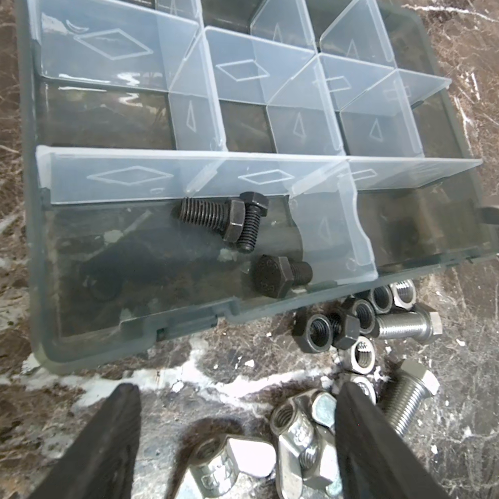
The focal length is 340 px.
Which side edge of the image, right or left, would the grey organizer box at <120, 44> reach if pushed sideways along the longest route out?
right
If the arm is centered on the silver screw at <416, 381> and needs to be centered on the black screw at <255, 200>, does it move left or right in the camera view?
left
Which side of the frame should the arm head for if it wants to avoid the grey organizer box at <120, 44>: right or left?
right
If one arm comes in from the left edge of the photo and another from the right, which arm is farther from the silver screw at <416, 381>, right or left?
left
